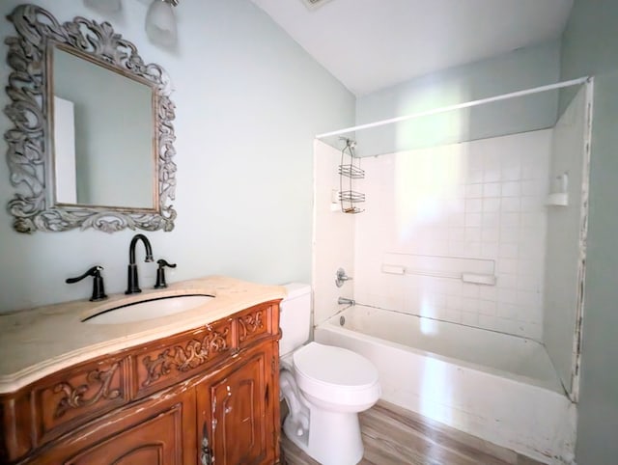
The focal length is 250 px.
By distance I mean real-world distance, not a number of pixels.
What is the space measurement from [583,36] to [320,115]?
1.62 metres

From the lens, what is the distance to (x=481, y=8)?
158 cm

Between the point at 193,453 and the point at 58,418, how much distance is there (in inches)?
16.3

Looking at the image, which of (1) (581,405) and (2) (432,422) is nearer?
(1) (581,405)

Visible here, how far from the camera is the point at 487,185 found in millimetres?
2107

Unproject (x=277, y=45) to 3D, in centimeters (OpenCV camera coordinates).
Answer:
(-22, -129, 174)

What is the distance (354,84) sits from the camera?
2488mm

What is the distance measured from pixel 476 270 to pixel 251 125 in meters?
2.12

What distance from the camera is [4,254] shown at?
792mm

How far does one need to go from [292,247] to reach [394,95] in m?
1.87

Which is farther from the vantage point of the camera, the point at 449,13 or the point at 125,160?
the point at 449,13

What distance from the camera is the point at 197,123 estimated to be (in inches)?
50.5

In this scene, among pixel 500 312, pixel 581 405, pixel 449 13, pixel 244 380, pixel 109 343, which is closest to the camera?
pixel 109 343

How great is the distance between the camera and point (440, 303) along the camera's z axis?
229cm

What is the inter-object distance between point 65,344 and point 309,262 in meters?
1.62

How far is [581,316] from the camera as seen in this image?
1.28 m

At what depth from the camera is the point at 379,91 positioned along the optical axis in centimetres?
259

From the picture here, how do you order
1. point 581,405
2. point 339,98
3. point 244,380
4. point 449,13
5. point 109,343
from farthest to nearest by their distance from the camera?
point 339,98, point 449,13, point 581,405, point 244,380, point 109,343

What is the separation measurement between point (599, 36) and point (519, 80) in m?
0.90

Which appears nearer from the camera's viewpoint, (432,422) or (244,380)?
(244,380)

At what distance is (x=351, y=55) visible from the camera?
2.04 m

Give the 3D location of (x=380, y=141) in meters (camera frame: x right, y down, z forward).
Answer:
(0.75, -0.95, 2.62)

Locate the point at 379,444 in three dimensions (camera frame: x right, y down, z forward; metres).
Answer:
(0.41, 1.23, 1.46)
